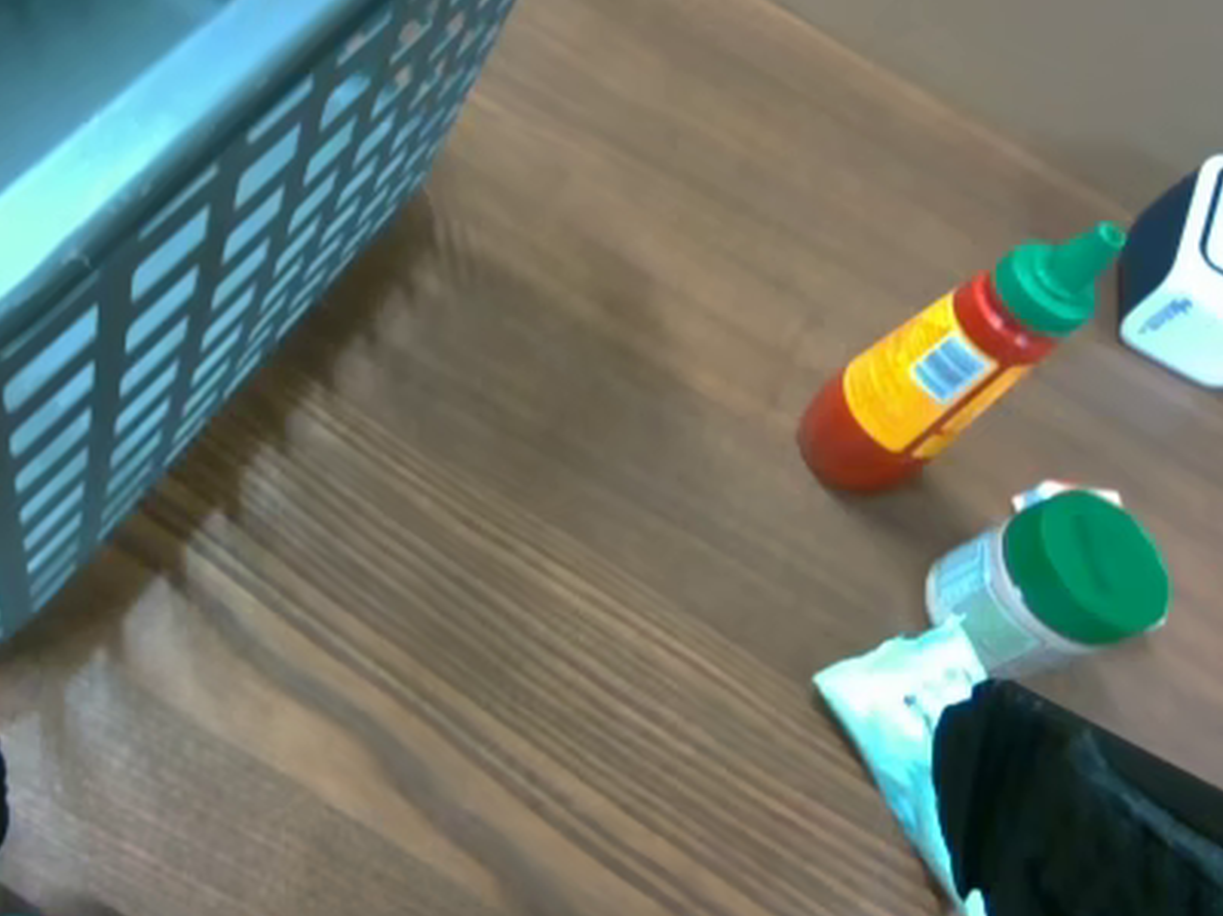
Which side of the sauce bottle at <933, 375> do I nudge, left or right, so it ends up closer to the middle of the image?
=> right
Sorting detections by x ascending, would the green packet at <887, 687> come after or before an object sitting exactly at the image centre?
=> after
